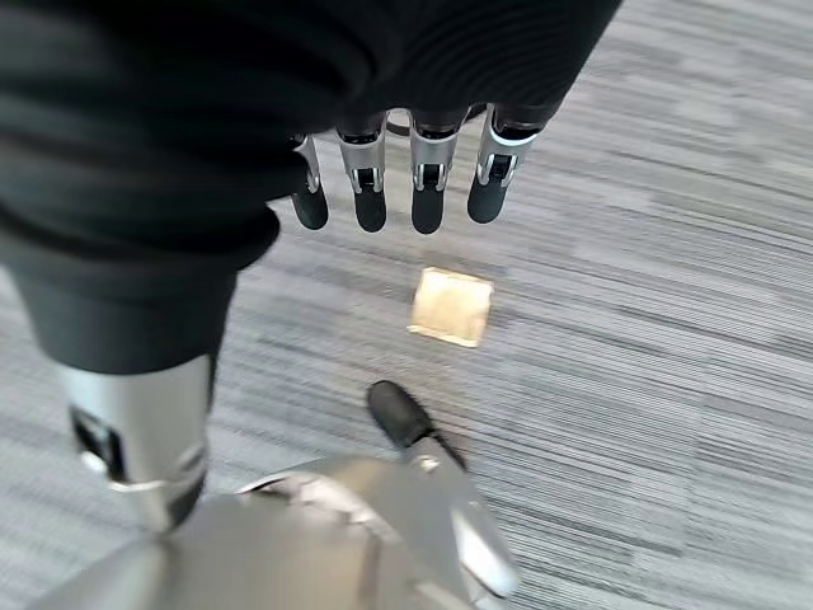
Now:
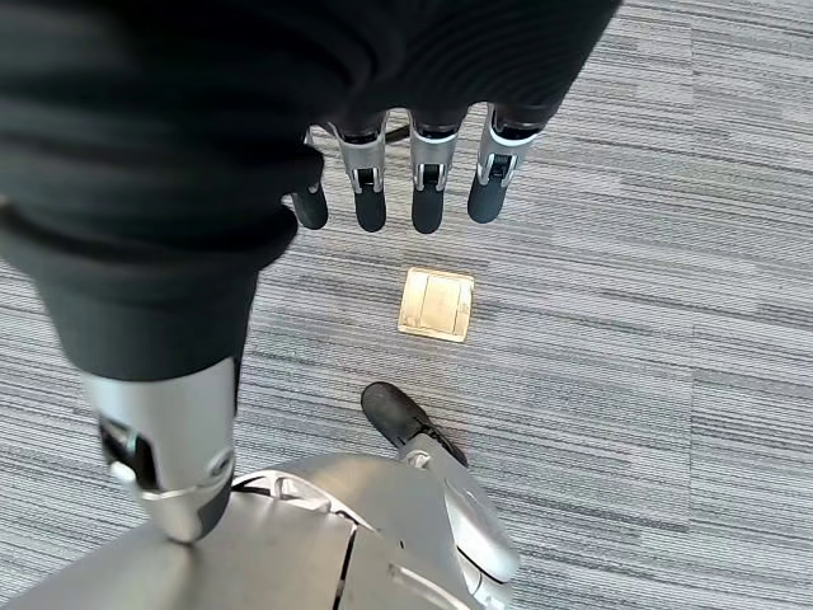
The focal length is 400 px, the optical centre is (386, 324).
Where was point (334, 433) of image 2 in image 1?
[336, 429]
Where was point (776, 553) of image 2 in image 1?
[767, 584]
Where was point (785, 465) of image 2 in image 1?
[786, 498]
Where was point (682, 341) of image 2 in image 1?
[695, 365]
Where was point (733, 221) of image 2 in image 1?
[760, 249]
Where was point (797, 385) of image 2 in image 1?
[807, 420]
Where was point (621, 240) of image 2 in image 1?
[644, 258]
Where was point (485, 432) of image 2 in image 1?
[488, 440]
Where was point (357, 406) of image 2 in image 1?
[362, 403]
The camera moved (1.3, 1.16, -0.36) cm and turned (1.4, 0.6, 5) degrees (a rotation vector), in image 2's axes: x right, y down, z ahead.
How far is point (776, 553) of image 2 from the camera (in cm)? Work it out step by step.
Same point in image 1: (767, 584)
Lens distortion: too large to triangulate
Depth by eye ≈ 51.7 cm
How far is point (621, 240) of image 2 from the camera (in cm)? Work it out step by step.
Same point in image 1: (644, 258)
Lens distortion: small
Without the rotation = (644, 258) rotated by (-1.4, -0.6, -5) degrees = (631, 247)
Parallax in x = 631 - 621 = 10 px
Pixels from centre = 631 - 386 = 245 px
Depth = (focal length * move right - pixels from centre * move ahead) / parallax = (400 * 1.3 - 245 * (-0.36)) / 10 = (520 - (-88.2)) / 10 = 608.2 / 10 = 60.8 cm
